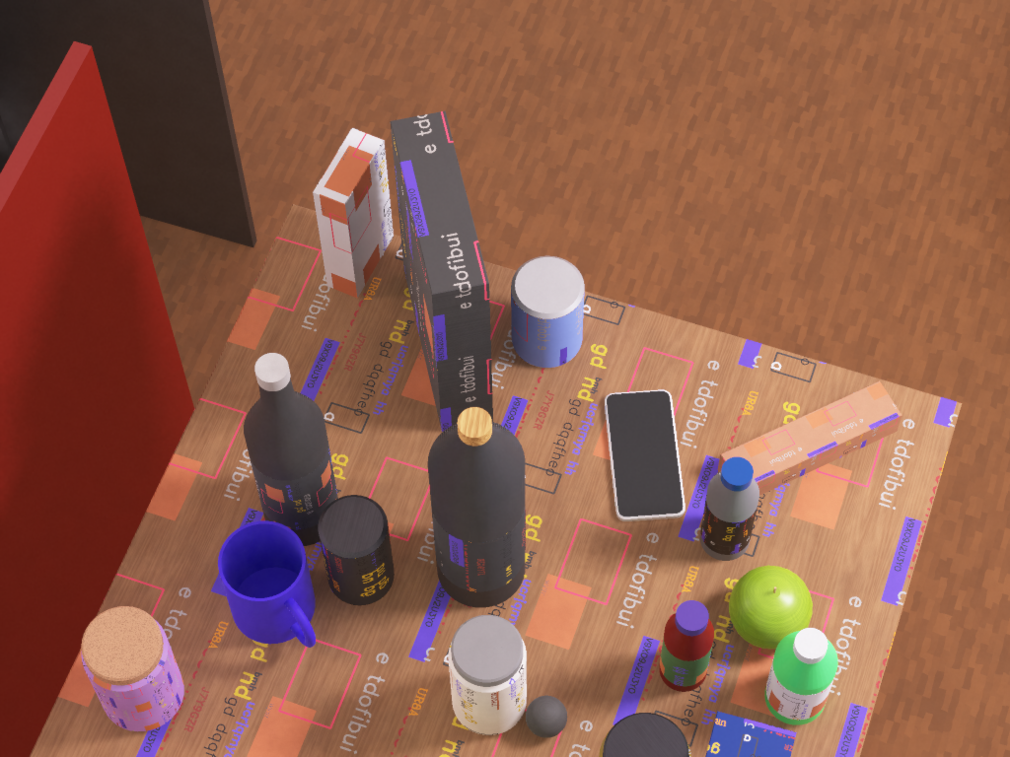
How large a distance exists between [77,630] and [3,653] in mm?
234

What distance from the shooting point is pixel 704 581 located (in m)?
2.179

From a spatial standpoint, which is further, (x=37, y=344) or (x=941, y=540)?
(x=941, y=540)

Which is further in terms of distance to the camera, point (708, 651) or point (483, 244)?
point (483, 244)

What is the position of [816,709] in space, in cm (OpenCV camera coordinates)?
(29.3, 31.2, 207.9)

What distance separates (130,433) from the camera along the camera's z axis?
276.3cm

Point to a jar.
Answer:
[488, 674]

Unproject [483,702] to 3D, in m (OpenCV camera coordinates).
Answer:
(-0.019, 0.297, 2.020)

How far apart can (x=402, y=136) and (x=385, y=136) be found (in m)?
1.458

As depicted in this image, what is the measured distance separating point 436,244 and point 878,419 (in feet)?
1.648

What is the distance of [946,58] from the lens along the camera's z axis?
11.851ft

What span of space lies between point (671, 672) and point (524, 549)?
0.602 feet

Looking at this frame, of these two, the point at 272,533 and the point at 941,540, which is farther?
the point at 941,540

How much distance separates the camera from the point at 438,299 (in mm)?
2028

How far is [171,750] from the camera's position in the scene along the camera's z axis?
2.100 m

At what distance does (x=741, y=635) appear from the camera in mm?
2117

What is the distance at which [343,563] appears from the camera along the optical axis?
2.078 meters

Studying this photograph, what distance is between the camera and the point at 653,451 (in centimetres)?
223.8
